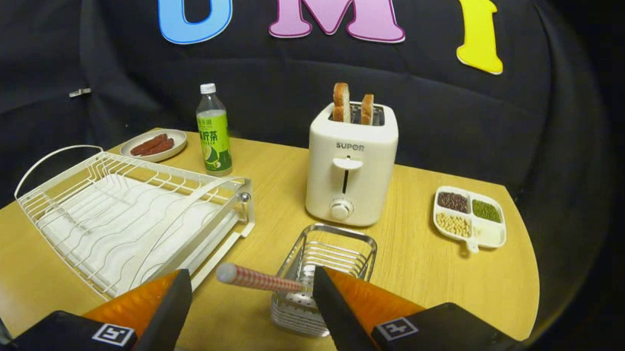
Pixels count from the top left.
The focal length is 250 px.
Question: please estimate depth for the green drink bottle @ (214, 132)
Use millimetres.
Answer: Depth: 432 millimetres.

Question: Find the depth of the red-and-white checked handle @ (258, 278). Use millimetres.
Answer: About 142 millimetres from the camera.

Question: Which sits further from the lens, pixel (266, 70) or the white toaster @ (349, 166)?
Answer: Pixel (266, 70), it's more distant.

Question: Tell me how far it is between the green drink bottle @ (214, 132) and pixel (154, 173). Use millimetres.
Answer: About 175 millimetres, straight-line.

Question: Camera-wise, pixel (159, 11) or pixel (272, 264), which is closer?
Answer: The nearer one is pixel (272, 264).

Question: How far does pixel (212, 117) lie from the point of view of this shot? Use millimetres.
Answer: Roughly 417 millimetres.

Question: Tell me if pixel (238, 108) is farther away than pixel (154, 173). (yes/no)
Answer: Yes

